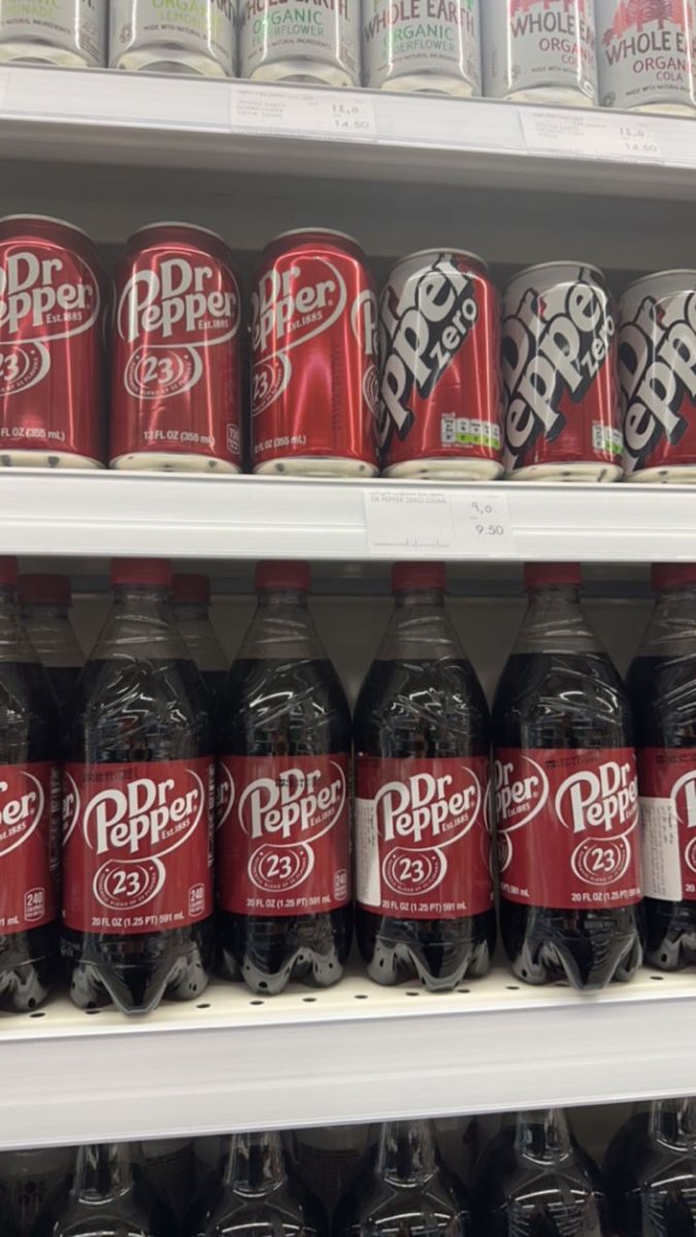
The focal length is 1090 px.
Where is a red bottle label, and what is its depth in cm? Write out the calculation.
Position in the image: (137, 845)
Opposite edges: (117, 933), (158, 761)
Span in pixels = √((158 − 117)² + (933 − 761)²) = 177 px
Physical span ≈ 8.4 cm
Depth = focal length × physical span ÷ span in pixels = 1090 × 8.4 ÷ 177 = 51.7 cm
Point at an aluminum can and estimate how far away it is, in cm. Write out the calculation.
Position in the image: (176, 354)
Opposite edges: (176, 223), (176, 470)
Span in pixels = 470 − 223 = 247 px
Physical span ≈ 12.2 cm
Depth = focal length × physical span ÷ span in pixels = 1090 × 12.2 ÷ 247 = 53.8 cm
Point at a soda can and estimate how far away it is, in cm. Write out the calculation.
Position in the image: (313, 359)
Opposite edges: (313, 228), (316, 475)
Span in pixels = √((316 − 313)² + (475 − 228)²) = 247 px
Physical span ≈ 12.4 cm
Depth = focal length × physical span ÷ span in pixels = 1090 × 12.4 ÷ 247 = 54.7 cm
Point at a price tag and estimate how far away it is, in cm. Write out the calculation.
Position in the image: (303, 112)
Opposite edges: (232, 105), (374, 120)
Span in pixels = √((374 − 232)² + (120 − 105)²) = 143 px
Physical span ≈ 7.1 cm
Depth = focal length × physical span ÷ span in pixels = 1090 × 7.1 ÷ 143 = 54.1 cm
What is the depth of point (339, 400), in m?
0.54
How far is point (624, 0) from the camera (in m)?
0.61
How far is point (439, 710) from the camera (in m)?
0.58
